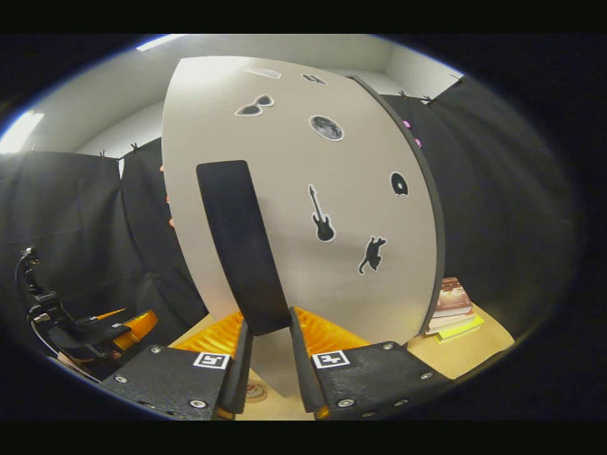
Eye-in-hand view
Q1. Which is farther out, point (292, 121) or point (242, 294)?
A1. point (292, 121)

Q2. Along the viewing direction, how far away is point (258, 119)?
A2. roughly 5.7 inches

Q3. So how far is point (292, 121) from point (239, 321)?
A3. roughly 7.3 inches

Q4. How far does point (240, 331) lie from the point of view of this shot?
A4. roughly 3.7 inches

